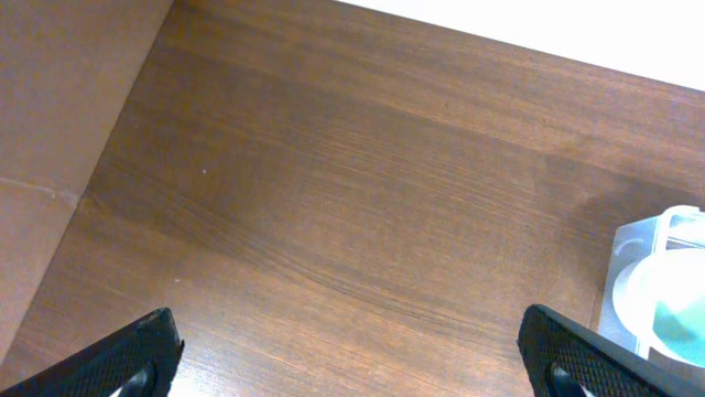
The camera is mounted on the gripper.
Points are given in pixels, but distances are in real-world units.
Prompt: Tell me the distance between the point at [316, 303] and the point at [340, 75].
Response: 33.1 cm

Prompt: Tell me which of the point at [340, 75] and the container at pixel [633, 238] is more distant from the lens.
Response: The point at [340, 75]

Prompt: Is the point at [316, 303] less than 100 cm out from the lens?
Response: Yes

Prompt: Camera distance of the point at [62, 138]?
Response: 47.3 cm

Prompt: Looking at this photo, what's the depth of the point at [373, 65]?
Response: 53.4 cm

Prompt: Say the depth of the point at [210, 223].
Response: 50.9 cm

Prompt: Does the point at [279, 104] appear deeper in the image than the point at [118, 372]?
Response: Yes

